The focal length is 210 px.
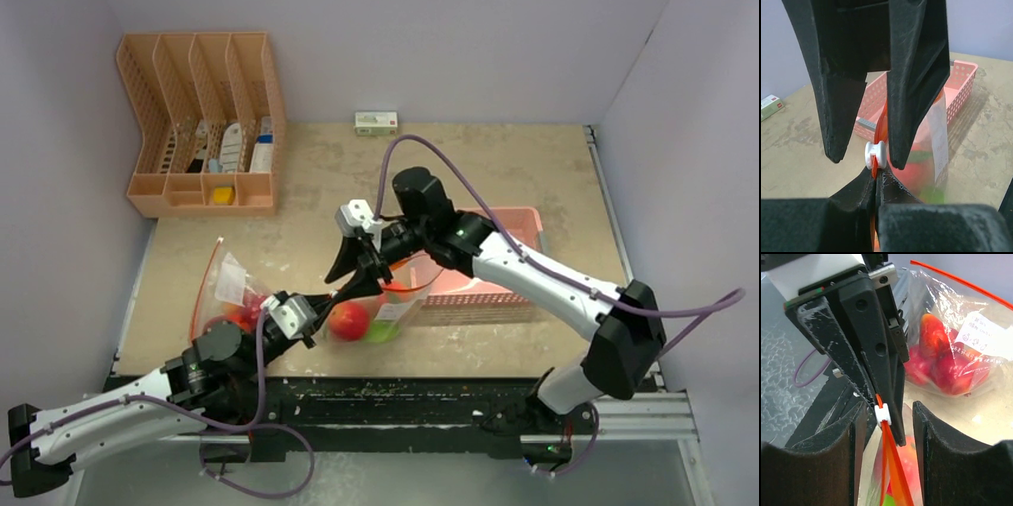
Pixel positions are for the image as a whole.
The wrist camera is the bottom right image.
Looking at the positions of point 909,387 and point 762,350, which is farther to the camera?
point 762,350

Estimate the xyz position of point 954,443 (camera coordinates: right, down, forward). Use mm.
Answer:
(24, 23, 72)

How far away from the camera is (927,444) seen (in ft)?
0.27

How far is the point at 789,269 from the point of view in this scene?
0.13 meters

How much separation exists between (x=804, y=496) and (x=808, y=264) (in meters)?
0.13

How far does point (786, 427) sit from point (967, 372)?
362 millimetres

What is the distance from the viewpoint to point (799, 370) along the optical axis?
482 mm

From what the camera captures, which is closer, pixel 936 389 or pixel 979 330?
pixel 979 330

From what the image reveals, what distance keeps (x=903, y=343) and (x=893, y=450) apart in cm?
9.4

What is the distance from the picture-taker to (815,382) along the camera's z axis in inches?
18.21

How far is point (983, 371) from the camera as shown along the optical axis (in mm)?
325

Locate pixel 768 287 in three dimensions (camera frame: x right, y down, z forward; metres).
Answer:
(-0.366, -0.285, 0.640)

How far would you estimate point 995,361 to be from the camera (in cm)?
31.7

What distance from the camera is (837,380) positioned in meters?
0.46

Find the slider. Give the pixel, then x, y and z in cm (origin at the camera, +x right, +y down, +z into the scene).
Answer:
[883,413], at (-0.3, 2.3, 14.5)

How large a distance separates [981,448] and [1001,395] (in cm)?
40.3

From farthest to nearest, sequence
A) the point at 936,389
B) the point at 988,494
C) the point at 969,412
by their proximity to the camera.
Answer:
the point at 969,412, the point at 936,389, the point at 988,494

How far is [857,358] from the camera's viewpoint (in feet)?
0.49
